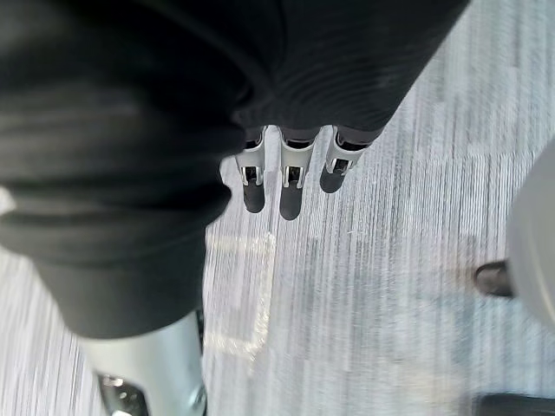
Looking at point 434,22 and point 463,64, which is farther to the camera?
point 463,64

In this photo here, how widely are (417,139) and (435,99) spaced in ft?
0.278

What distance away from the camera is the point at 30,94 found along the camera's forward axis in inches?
1.47

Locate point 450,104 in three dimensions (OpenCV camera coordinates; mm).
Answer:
(358, -222, 515)

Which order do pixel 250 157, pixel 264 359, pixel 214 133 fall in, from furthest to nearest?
pixel 264 359 → pixel 250 157 → pixel 214 133

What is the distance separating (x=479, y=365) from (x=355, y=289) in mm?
234

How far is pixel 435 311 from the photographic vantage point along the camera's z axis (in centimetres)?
48.7

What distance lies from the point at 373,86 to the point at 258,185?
98 mm

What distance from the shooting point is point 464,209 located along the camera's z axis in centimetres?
48.5

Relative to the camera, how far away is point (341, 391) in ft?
1.802

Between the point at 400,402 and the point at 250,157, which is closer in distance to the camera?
the point at 250,157

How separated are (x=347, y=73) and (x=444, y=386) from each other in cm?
60.3

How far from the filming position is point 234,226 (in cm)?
75.4

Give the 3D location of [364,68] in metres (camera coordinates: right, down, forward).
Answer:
(0.023, -0.035, 0.063)

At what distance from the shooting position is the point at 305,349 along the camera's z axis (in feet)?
1.969

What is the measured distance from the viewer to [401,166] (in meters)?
0.547

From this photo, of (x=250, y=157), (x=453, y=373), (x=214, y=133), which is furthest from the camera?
(x=453, y=373)

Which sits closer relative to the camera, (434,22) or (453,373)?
(434,22)

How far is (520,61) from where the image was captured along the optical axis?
0.463 metres

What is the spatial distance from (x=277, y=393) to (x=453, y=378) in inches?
14.53

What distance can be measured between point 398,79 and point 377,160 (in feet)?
1.802

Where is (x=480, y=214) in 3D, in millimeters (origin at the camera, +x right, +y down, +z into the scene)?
(383, -5, 472)

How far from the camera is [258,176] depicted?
15.1 cm
